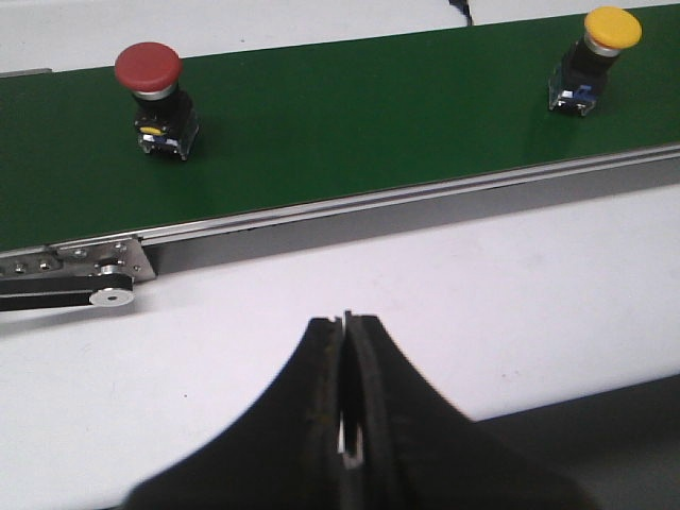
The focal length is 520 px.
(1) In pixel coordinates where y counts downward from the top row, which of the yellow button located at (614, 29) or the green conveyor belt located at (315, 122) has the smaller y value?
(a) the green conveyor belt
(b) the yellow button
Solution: (b) the yellow button
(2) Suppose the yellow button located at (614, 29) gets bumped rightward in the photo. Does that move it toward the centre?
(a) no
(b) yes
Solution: (a) no
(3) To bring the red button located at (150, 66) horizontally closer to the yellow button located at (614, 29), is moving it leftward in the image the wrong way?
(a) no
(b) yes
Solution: (b) yes
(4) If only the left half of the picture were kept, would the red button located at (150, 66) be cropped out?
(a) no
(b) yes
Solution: (a) no
